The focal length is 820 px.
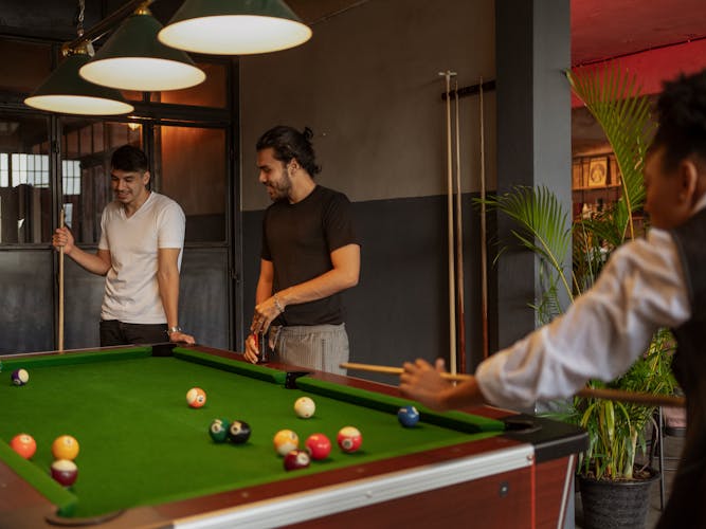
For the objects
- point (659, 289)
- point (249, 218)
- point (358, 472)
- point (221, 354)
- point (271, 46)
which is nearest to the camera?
point (659, 289)

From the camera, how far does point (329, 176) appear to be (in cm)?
571

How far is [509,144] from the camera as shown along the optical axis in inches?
157

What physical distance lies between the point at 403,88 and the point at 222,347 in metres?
2.82

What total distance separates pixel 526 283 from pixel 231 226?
348cm

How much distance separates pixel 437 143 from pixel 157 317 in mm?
1867

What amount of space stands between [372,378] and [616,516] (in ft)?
7.19

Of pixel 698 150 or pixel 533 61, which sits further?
pixel 533 61

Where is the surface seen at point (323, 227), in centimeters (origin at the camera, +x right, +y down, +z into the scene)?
(-11, -14, 316)

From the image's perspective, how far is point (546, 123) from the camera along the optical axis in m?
3.89

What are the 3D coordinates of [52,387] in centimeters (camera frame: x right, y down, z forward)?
(-96, 39, 263)

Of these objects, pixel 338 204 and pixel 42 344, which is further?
pixel 42 344

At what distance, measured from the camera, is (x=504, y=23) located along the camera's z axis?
3.99 metres

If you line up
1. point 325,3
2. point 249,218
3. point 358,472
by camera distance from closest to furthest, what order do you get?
1. point 358,472
2. point 325,3
3. point 249,218

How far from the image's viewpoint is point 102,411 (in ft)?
7.32

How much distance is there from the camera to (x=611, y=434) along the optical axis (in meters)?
3.46

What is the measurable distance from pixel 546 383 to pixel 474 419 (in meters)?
0.66

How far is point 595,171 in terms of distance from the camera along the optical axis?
9194mm

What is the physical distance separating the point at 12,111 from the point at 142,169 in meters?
2.57

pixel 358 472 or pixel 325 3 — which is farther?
pixel 325 3

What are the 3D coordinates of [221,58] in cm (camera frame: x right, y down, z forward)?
(-108, -169, 672)

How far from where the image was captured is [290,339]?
126 inches

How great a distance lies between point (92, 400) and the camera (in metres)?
2.38
